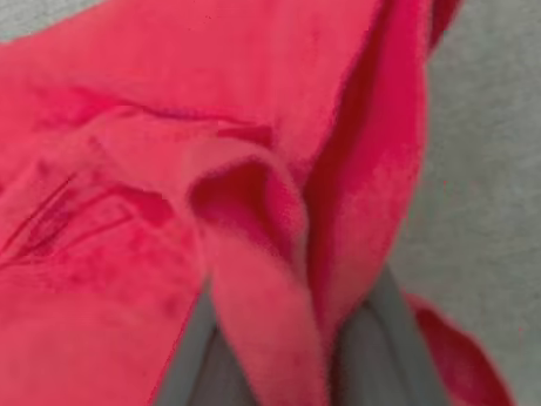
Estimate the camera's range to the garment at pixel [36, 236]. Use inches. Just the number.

7.5

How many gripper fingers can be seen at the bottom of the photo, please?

Two

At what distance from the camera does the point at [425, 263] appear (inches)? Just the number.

6.4

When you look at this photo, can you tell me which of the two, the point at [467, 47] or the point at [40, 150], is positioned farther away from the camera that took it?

point at [40, 150]

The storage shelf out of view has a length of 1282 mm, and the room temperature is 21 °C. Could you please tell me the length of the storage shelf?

The storage shelf is 1282 mm long.

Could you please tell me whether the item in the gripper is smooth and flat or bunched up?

Bunched up

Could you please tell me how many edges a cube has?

Twelve edges

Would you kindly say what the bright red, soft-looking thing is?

A piece of fabric

